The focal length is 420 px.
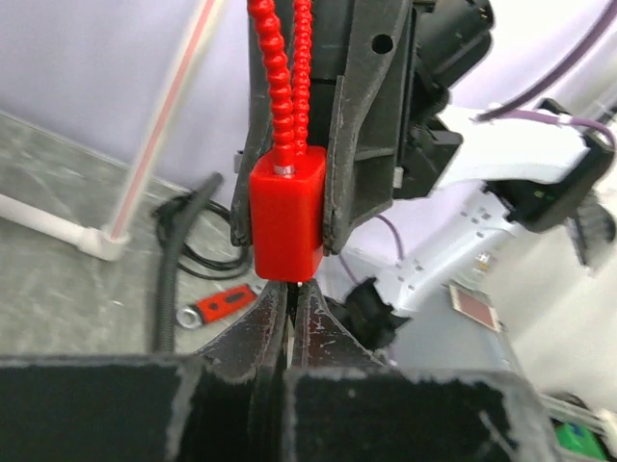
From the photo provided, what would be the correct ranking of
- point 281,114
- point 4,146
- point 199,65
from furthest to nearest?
point 4,146
point 199,65
point 281,114

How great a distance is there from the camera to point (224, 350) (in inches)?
3.19

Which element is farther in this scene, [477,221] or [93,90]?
[93,90]

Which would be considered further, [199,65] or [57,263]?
[57,263]

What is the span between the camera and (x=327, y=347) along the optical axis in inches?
3.24

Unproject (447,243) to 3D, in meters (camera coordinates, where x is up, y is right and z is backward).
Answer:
(-0.016, 0.177, -0.525)

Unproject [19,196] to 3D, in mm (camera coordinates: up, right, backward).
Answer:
(45, -378, -546)

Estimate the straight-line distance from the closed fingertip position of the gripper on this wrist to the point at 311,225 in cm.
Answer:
4.5

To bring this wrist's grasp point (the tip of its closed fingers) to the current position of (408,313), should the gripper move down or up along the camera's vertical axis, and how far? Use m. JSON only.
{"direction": "down", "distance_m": 0.093}

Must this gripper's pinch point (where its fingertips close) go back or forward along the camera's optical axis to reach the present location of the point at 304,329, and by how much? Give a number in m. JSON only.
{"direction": "back", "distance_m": 0.055}

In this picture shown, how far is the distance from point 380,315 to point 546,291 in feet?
3.767

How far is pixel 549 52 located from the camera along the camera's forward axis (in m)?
0.677

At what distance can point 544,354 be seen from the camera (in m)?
1.730

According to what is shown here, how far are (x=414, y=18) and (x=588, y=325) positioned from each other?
1840 mm

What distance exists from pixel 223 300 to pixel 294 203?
0.511 metres

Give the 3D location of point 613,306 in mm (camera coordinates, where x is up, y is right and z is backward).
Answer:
(-282, 1140, -1519)

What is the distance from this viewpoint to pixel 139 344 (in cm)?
49.6

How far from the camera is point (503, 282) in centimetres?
138.0

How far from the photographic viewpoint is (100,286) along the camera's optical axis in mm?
521

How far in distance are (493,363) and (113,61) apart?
3.048 feet

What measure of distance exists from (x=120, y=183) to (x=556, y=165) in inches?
23.67

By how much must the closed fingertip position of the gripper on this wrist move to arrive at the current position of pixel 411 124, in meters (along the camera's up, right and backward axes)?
(0.090, 0.073, -0.129)

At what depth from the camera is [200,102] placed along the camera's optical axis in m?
0.686

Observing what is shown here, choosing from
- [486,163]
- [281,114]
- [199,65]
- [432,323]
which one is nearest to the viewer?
[281,114]

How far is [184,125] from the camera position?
710 mm

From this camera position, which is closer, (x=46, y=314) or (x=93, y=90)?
(x=46, y=314)

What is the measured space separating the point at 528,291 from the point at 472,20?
1416 millimetres
